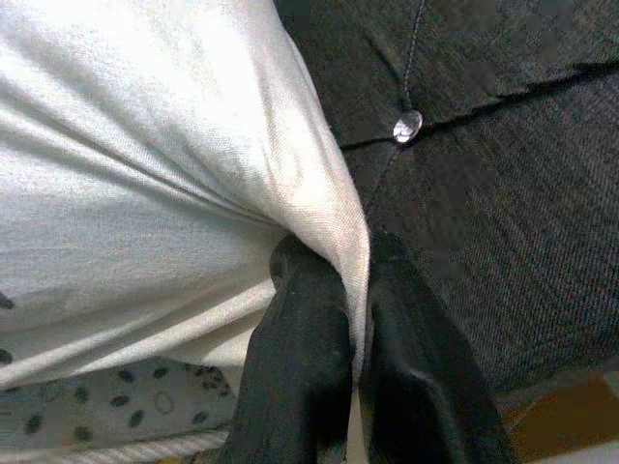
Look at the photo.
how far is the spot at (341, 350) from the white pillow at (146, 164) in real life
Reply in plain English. The segment joining the white pillow at (146, 164) and the spot at (341, 350) has a length of 56 mm.
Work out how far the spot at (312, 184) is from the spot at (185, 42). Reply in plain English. The vector from the spot at (312, 184) to the spot at (185, 42) has a length of 44 mm.
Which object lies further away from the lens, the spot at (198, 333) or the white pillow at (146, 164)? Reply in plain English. Of the spot at (198, 333) and the white pillow at (146, 164), the camera is farther from the spot at (198, 333).
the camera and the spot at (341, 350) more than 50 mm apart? Yes
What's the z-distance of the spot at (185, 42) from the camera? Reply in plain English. The camera is separated from the spot at (185, 42) by 86 mm.
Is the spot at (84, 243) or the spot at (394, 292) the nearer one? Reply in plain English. Depth-wise, of the spot at (84, 243) and the spot at (394, 292), the nearer is the spot at (394, 292).
